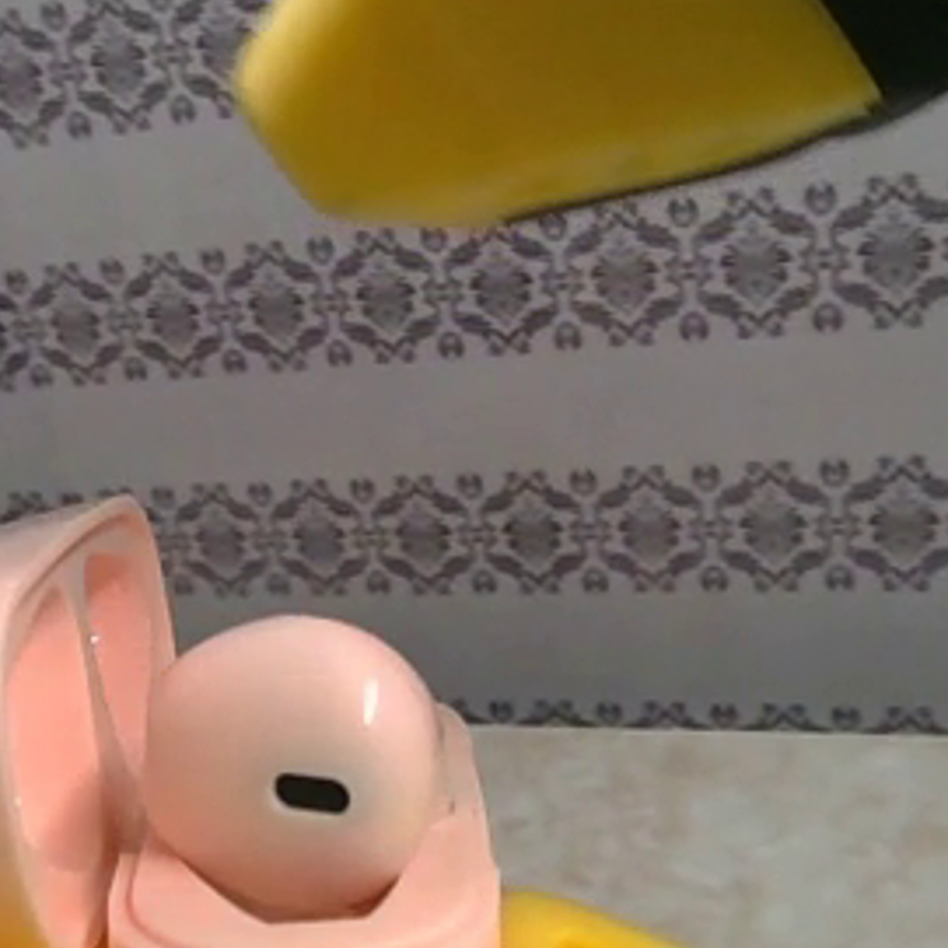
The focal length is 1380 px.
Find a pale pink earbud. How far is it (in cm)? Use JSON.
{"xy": [295, 781], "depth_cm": 7.4}
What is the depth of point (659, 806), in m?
0.60
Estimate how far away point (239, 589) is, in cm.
78.9
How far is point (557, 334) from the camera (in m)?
0.67
